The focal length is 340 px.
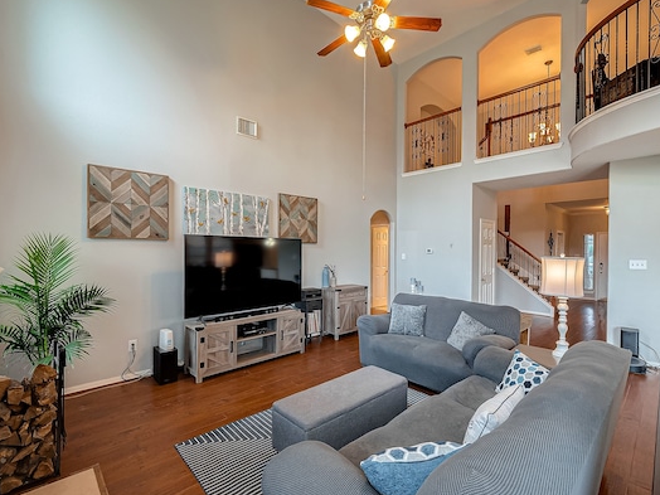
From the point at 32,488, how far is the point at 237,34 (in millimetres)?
4961

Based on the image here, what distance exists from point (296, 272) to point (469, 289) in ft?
10.4

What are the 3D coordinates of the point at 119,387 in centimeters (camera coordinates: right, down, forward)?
(-214, 143, 350)

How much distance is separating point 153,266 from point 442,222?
15.8ft

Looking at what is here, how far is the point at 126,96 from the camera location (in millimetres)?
3691

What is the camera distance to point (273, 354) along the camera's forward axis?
431 cm

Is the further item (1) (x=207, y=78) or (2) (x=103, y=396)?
(1) (x=207, y=78)

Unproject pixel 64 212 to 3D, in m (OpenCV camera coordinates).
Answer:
(-2.56, -0.34, 3.36)

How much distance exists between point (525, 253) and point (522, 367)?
22.9 feet

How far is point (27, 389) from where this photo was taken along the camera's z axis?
2137mm

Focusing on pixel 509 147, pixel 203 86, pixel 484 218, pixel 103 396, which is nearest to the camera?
pixel 103 396

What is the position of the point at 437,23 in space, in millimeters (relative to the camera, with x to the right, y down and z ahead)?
(988, -2037, 3063)

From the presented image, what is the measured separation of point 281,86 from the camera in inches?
199

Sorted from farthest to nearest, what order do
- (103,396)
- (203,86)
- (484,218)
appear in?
(484,218)
(203,86)
(103,396)

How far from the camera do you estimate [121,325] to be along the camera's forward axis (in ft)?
11.9

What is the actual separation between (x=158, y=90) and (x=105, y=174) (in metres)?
1.15

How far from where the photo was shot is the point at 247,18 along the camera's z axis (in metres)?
4.65

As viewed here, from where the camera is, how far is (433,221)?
6412mm

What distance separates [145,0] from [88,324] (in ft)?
11.5

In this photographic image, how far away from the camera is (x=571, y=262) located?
3.04 m

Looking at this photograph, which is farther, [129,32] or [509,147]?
[509,147]

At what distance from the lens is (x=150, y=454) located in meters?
2.40

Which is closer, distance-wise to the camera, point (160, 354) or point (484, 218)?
point (160, 354)
